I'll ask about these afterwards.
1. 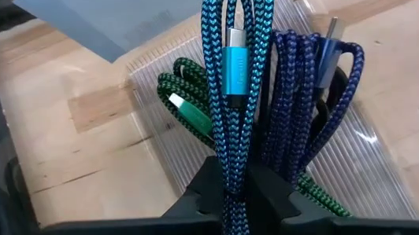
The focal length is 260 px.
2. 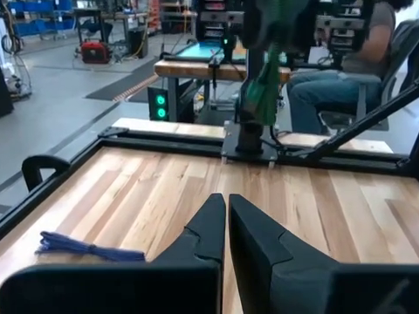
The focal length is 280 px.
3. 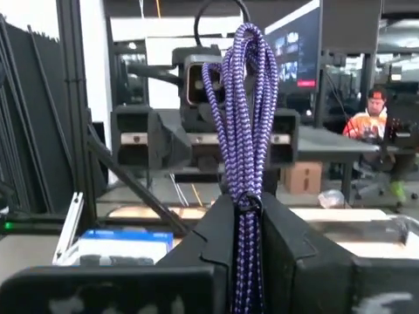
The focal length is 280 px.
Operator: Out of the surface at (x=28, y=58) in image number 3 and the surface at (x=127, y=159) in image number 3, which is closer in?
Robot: surface at (x=127, y=159) in image number 3
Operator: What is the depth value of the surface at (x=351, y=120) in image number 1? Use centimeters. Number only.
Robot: 14.7
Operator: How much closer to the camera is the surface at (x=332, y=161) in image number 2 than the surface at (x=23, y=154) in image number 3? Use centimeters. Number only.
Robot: 184.0
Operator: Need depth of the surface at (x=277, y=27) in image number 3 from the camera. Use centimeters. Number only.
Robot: 120.4
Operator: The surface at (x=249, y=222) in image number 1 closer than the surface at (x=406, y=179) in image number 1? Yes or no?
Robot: yes
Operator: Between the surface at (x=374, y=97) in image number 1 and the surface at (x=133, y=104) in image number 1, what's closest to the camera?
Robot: surface at (x=374, y=97) in image number 1
